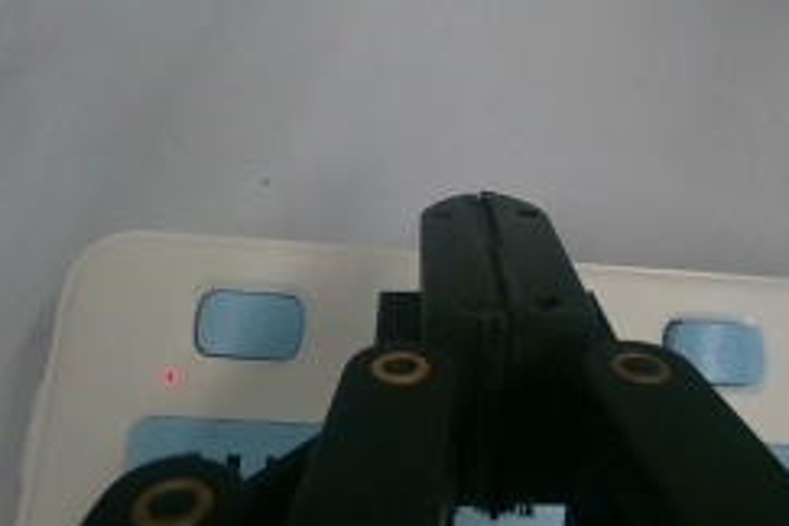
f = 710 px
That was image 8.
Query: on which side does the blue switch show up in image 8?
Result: left
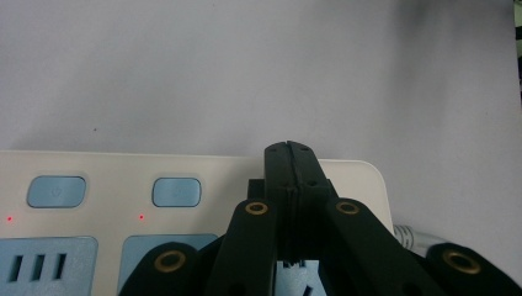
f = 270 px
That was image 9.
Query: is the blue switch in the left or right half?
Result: left
